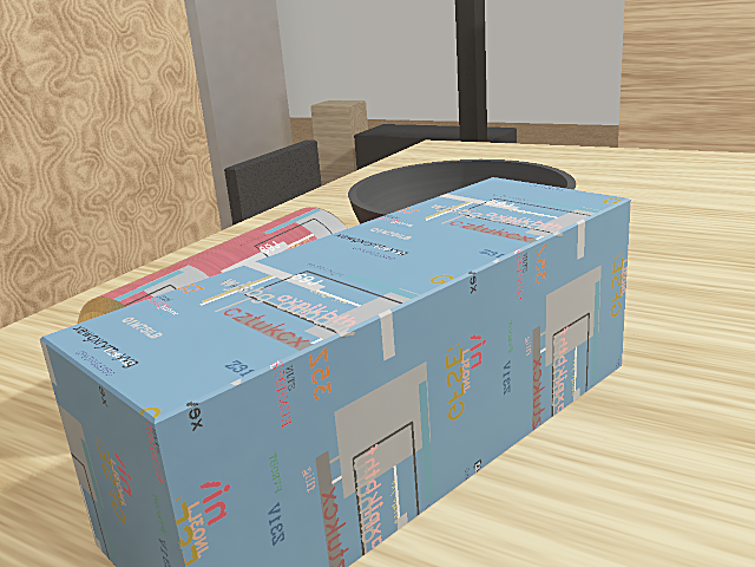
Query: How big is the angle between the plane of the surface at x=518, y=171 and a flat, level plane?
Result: around 76 degrees
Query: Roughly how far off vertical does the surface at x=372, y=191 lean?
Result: around 17 degrees
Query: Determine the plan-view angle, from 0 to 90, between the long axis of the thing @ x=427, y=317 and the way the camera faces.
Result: around 48 degrees
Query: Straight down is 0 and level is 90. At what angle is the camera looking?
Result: around 68 degrees
